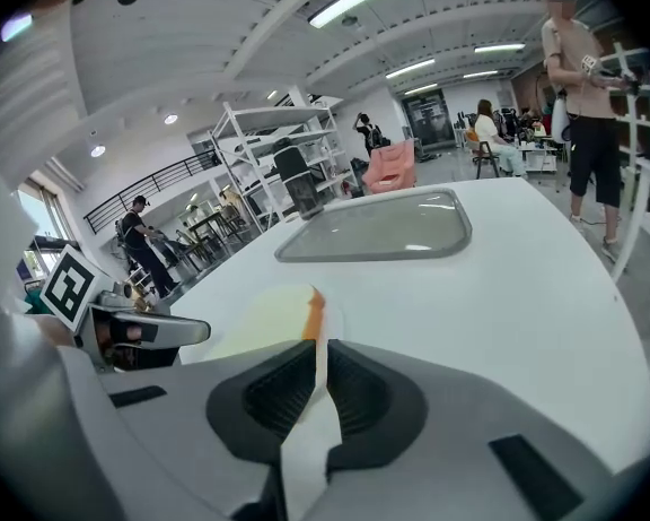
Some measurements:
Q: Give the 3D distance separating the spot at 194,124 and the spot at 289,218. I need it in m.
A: 8.556
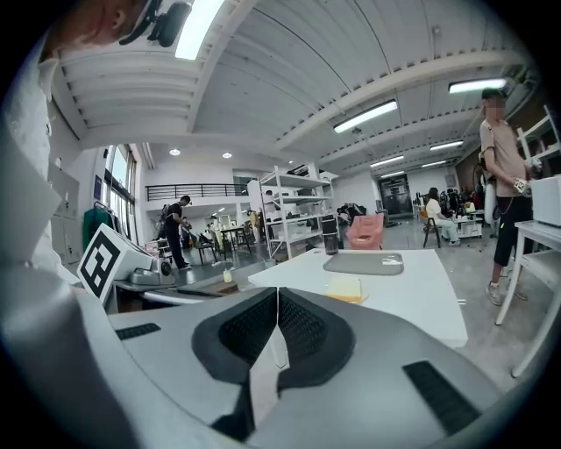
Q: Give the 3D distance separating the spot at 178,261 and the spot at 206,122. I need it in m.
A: 3.009
